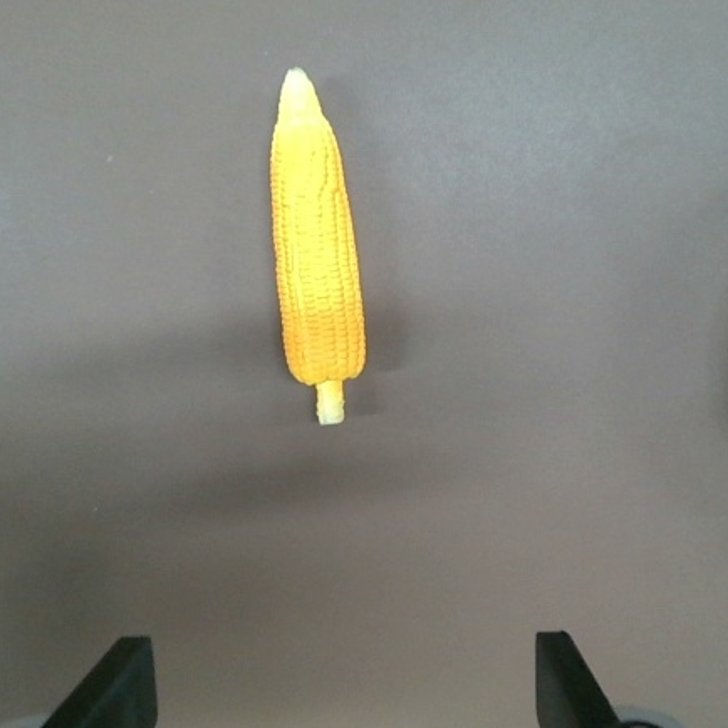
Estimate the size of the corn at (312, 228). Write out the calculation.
Physical span ≈ 20.9 cm
Edge pixels: (295, 69), (333, 423)
Span in the image = sqrt((333 - 295)^2 + (423 - 69)^2) = 356 px
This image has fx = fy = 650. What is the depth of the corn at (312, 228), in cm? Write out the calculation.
Depth = focal length * physical span / span in the image = 650 * 20.9 / 356 = 38.2 cm
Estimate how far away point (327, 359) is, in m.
0.394
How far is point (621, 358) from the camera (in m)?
0.427
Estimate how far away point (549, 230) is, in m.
0.406
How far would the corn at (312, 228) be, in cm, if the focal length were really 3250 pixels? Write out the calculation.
Depth = focal length * physical span / span in the image = 3250 * 20.9 / 356 = 190.8 cm
